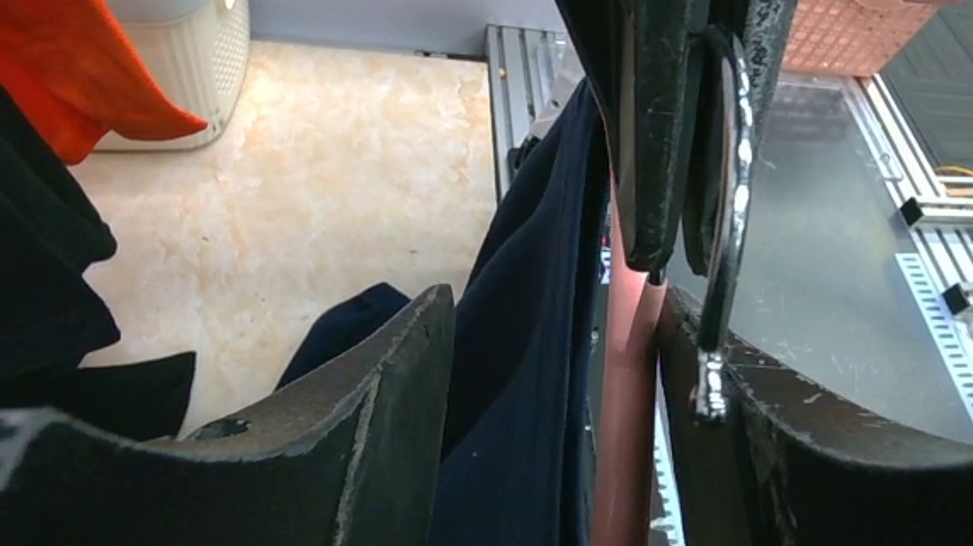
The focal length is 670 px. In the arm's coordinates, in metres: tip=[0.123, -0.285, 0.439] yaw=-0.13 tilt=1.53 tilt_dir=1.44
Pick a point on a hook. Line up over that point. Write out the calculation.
Hook: at (728, 201)
Going straight down, the gripper lands at: (557, 304)
Error right in the image: about 0.015 m
Error up in the image: about -0.019 m (measured parallel to the ground, though from here the point appears above the landing spot)
Image right, in the arm's axes = (cos(yaw), sin(yaw)) = (cos(-0.13), sin(-0.13)) = (0.992, -0.130)
Image up, in the arm's axes = (-sin(yaw), cos(yaw)) = (0.130, 0.992)
Move = error right * image right + error up * image up = 0.015 * (0.992, -0.130) + (-0.019) * (0.130, 0.992) = (0.012, -0.021) m
Goal = tip + move = (0.123, -0.285) + (0.012, -0.021) = (0.135, -0.306) m
Distance to move = sqrt(0.012^2 + (-0.021)^2) = 0.024 m
Lined up to begin with (within 0.02 m)? 0.024 >= 0.02, so no
